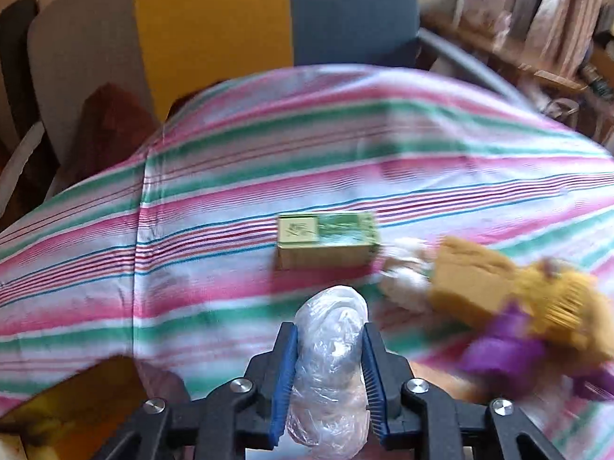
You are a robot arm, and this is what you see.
If a laser pointer held at the white wad put its dot on the purple packet at pixel (504, 351), in which direction across the image was it shining, left or right?

right

If the yellow sponge gets towed away from the middle of the image, which side goes last, left or right?

left

